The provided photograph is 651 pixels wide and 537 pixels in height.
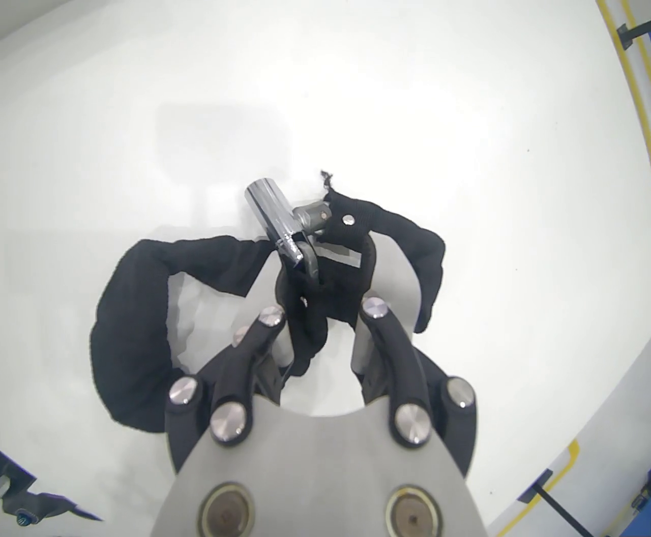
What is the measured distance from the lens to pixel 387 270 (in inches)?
3.93

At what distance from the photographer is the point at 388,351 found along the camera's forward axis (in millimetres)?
73

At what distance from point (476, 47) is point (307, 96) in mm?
126

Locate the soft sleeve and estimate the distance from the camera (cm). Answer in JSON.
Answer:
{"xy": [148, 284], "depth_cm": 10.9}

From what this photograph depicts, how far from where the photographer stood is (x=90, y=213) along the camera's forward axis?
0.122 m

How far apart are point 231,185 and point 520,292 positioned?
0.234 m

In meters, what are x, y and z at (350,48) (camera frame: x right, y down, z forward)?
(0.015, -0.125, 0.139)

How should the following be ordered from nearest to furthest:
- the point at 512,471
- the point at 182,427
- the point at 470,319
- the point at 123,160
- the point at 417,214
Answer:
the point at 182,427 < the point at 123,160 < the point at 417,214 < the point at 470,319 < the point at 512,471

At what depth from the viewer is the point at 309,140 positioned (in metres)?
0.142

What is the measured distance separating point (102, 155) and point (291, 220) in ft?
0.352

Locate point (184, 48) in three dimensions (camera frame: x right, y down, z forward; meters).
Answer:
(-0.074, -0.111, 0.121)

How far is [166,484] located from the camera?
0.488 ft

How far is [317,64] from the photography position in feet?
0.449

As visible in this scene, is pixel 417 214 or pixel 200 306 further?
pixel 417 214

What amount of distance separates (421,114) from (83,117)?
194 millimetres

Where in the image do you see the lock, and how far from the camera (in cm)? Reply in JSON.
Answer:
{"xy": [326, 284], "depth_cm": 11.7}

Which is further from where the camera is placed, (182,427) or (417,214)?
(417,214)

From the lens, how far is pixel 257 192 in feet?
0.368

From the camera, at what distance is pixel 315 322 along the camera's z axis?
11.5cm
